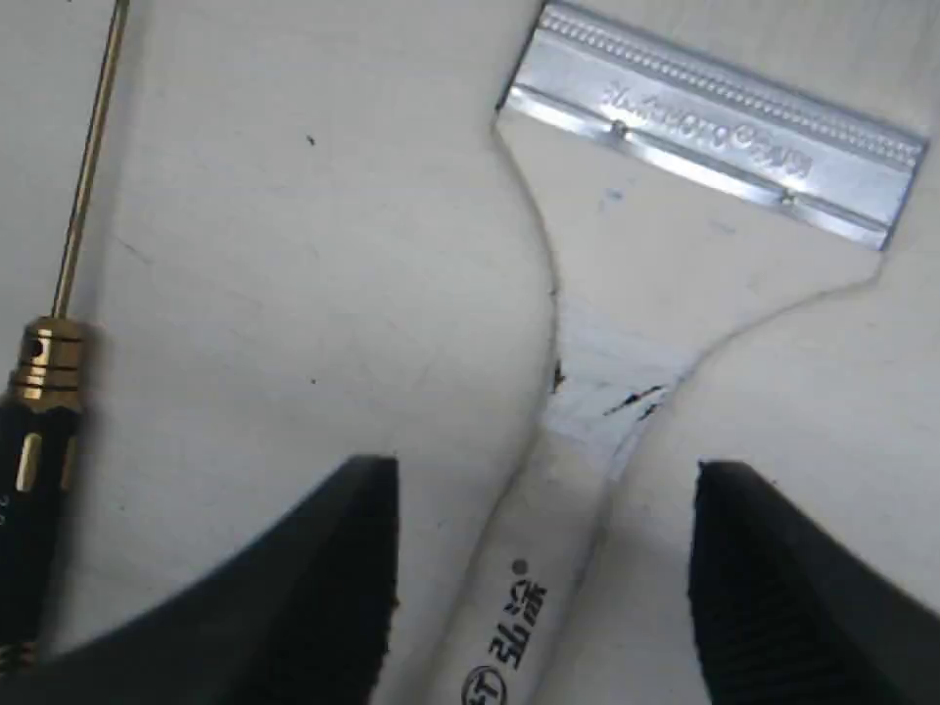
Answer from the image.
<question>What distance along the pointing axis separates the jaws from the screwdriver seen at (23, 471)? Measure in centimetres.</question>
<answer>About 6.0 cm.</answer>
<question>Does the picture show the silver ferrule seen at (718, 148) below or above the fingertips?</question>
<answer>The silver ferrule seen at (718, 148) appears above the fingertips in the picture.</answer>
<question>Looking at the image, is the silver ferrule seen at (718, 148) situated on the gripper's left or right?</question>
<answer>From what I can see, right.</answer>
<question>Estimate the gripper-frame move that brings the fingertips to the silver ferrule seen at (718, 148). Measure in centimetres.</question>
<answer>The gripper should go 3.9 cm to the right, 3.4 cm up and 10.0 cm forward.</answer>
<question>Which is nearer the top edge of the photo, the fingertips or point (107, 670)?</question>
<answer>The fingertips are nearer the top of the photo than point (107, 670).</answer>
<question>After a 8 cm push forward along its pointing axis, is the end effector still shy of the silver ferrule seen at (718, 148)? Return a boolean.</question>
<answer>true</answer>
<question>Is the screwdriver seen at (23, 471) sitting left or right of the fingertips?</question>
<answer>Left.</answer>
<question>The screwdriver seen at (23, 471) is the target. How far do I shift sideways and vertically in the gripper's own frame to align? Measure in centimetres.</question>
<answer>To line the gripper up with the screwdriver seen at (23, 471) in its own frame, it should move 11.1 cm to the left and 2.8 cm down.</answer>
